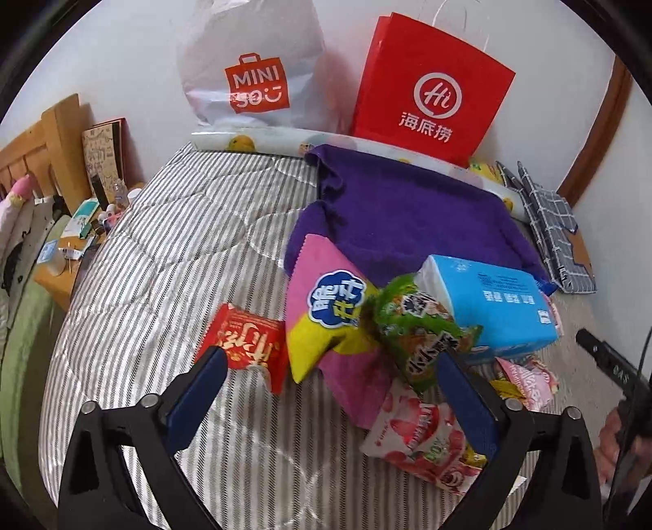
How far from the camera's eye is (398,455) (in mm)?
123

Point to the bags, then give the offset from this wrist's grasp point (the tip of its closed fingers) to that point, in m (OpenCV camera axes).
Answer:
[431,94], offset (0.163, -0.331, 0.172)

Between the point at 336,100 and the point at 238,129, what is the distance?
17.0 cm

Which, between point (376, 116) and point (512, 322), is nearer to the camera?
point (512, 322)

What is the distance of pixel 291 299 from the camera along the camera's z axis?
0.527 feet

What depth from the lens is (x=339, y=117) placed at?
38.2 centimetres

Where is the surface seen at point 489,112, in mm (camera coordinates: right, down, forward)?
(276, -287, 299)

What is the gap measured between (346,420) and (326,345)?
68mm

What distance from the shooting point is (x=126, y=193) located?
1.419ft

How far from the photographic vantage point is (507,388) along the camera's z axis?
13.7 cm

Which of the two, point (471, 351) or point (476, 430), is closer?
point (476, 430)

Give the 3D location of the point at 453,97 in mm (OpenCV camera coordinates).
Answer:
(202, -297, 297)

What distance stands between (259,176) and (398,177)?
0.672ft

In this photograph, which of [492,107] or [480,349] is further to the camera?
[492,107]

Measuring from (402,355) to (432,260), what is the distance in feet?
0.280

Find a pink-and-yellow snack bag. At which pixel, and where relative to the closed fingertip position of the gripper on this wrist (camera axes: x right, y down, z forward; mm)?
(321, 314), offset (-5, -14, 11)

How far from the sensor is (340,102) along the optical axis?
413mm

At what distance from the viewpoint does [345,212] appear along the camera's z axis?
0.939 feet

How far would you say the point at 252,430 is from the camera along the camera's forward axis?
0.456ft

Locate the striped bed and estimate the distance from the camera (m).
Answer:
(164, 261), 0.203 m
